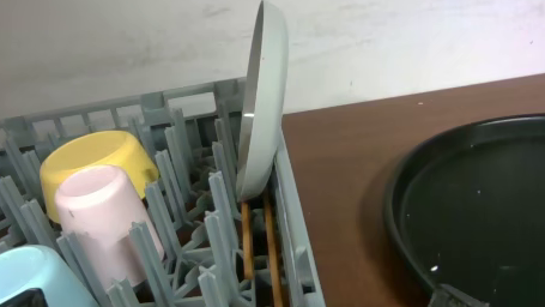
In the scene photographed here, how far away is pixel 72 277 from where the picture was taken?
0.22 meters

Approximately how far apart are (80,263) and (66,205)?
4.2 cm

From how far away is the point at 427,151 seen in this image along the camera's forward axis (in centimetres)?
43.7

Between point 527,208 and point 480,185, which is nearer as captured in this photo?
point 527,208

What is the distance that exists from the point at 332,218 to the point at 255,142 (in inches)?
5.41

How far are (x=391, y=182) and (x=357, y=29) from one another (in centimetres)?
27.7

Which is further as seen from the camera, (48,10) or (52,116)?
(48,10)

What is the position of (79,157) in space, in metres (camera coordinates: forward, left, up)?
(0.350, 0.180, -0.004)

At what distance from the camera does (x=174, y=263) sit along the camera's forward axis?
1.079 feet

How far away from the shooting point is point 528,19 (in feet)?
1.92

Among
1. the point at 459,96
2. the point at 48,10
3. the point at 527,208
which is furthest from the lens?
the point at 459,96

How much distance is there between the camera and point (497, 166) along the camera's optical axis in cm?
42.2

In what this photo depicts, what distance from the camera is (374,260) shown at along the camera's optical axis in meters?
0.33

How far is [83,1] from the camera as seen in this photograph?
533mm

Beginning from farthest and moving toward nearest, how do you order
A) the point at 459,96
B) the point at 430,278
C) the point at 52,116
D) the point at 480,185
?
the point at 459,96, the point at 52,116, the point at 480,185, the point at 430,278

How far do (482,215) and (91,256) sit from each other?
333 millimetres

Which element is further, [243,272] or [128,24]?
[128,24]

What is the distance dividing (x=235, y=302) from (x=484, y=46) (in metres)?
0.53

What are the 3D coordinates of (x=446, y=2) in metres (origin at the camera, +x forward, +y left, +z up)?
(0.567, -0.240, 0.208)

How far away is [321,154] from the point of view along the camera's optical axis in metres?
0.50

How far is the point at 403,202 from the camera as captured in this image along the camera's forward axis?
38.1 centimetres

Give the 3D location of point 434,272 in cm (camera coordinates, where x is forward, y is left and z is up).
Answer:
(30.7, -12.5, -9.3)

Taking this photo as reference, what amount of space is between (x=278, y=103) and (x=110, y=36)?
0.39 metres
